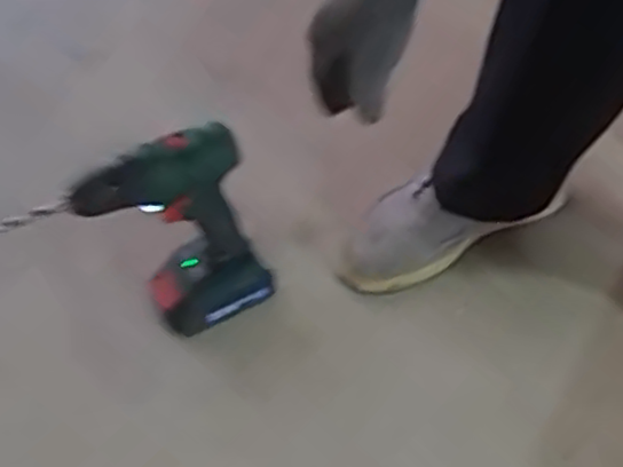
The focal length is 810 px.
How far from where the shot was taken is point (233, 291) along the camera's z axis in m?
0.830

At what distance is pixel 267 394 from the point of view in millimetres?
777

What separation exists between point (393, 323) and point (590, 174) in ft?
0.978

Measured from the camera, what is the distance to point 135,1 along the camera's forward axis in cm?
128.7

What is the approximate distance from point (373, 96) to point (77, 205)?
0.872 ft

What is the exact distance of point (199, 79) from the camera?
1.366 metres

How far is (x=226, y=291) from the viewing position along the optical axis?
82.6 centimetres

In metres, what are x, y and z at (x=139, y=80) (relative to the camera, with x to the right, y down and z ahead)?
(-0.274, -0.243, 1.288)

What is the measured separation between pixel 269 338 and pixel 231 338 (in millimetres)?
44

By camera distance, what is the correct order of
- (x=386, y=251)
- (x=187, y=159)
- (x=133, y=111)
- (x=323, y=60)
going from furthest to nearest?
(x=133, y=111) > (x=386, y=251) > (x=187, y=159) > (x=323, y=60)

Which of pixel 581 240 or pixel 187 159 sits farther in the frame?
pixel 581 240

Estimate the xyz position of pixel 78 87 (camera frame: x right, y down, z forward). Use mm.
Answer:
(-348, -218, 1214)

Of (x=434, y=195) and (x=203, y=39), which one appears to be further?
(x=203, y=39)

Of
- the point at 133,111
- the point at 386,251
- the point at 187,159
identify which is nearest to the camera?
the point at 187,159

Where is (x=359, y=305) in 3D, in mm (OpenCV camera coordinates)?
(49, 73, 821)

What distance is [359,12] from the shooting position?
59.8cm

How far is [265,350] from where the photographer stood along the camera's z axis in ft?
2.649

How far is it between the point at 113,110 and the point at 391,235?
0.611m

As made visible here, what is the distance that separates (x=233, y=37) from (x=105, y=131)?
276mm

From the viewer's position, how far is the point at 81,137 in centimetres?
124.5

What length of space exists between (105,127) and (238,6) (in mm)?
305

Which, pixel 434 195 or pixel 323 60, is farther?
pixel 434 195

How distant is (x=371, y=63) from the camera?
1.984 ft
